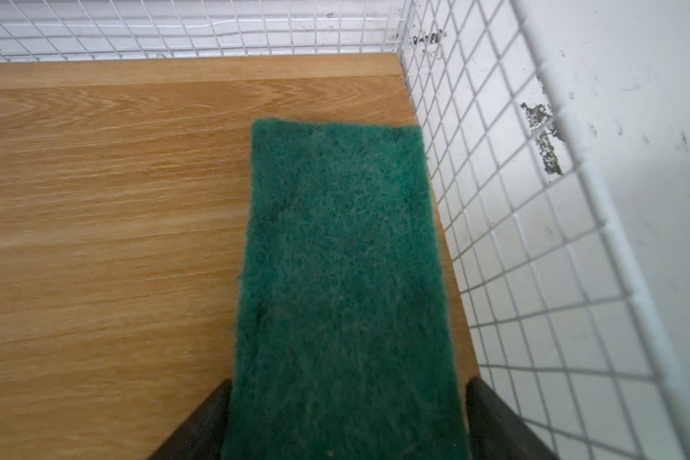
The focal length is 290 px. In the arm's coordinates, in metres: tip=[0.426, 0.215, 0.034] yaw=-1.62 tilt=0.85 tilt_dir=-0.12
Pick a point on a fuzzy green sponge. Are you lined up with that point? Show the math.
Fuzzy green sponge: pixel (345, 411)
Spot straight below the gripper: (350, 392)
Gap right in the picture ≈ -0.003 m
Gap up in the picture ≈ -0.003 m
Picture right, in the arm's axes = (cos(yaw), sin(yaw)) = (cos(-1.62), sin(-1.62)) = (-0.049, -0.999)
Picture up, in the arm's axes = (-sin(yaw), cos(yaw)) = (0.999, -0.049)
Move = gap right * picture right + gap up * picture up = -0.003 * (-0.049, -0.999) + (-0.003) * (0.999, -0.049) = (-0.003, 0.003) m
Goal = tip + move = (0.426, 0.215) + (-0.003, 0.003) = (0.423, 0.218) m
Length of the move = sqrt((-0.003)^2 + 0.003^2) = 0.004 m
Lined up (within 0.02 m)? 0.004 < 0.02, so yes
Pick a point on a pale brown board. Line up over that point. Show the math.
Pale brown board: pixel (93, 159)
Spot straight below the gripper: (350, 392)
Gap right in the picture ≈ -0.109 m
Gap up in the picture ≈ 0.084 m
Picture right, in the arm's axes = (cos(yaw), sin(yaw)) = (cos(-1.62), sin(-1.62)) = (-0.049, -0.999)
Picture up, in the arm's axes = (-sin(yaw), cos(yaw)) = (0.999, -0.049)
Move = gap right * picture right + gap up * picture up = -0.109 * (-0.049, -0.999) + 0.084 * (0.999, -0.049) = (0.089, 0.105) m
Goal = tip + move = (0.426, 0.215) + (0.089, 0.105) = (0.515, 0.320) m
Length of the move = sqrt(0.089^2 + 0.105^2) = 0.138 m
Lined up before moving (within 0.02 m)? 0.138 >= 0.02, so no
